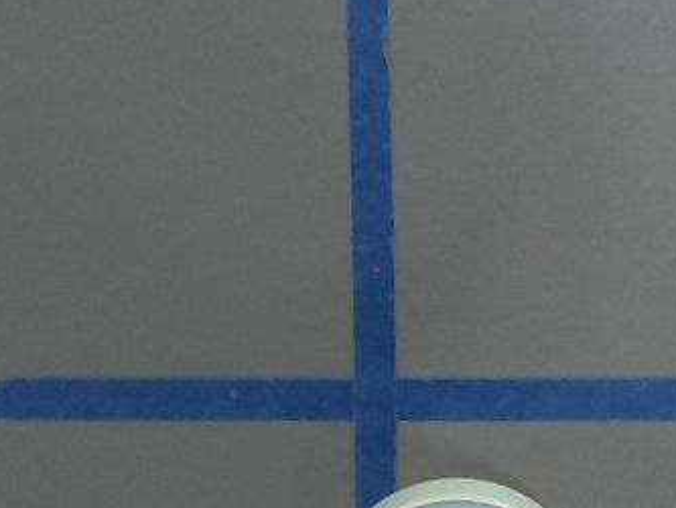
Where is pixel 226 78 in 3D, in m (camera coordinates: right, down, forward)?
(-0.027, -0.042, 0.228)

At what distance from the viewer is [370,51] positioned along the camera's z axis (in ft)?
0.732

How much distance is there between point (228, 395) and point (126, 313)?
31 mm

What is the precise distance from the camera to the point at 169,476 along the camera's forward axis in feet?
0.760

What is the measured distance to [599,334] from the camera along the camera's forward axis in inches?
8.58

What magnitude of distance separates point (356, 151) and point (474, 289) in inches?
1.71

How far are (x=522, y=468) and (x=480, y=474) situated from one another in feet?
0.033

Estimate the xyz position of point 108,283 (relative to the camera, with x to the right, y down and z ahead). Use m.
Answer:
(-0.055, 0.007, 0.232)

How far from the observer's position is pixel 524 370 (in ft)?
0.723

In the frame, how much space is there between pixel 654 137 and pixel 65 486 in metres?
0.163

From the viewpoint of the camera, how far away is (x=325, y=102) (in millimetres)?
225

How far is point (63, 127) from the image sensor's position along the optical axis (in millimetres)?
233

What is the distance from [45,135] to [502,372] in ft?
0.407

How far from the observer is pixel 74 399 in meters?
0.234

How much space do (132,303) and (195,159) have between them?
38mm

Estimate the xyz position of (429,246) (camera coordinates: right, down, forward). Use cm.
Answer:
(2.2, -0.2, 22.2)

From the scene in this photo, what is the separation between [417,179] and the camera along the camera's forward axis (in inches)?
8.76

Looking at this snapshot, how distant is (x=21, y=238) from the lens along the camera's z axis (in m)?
0.235
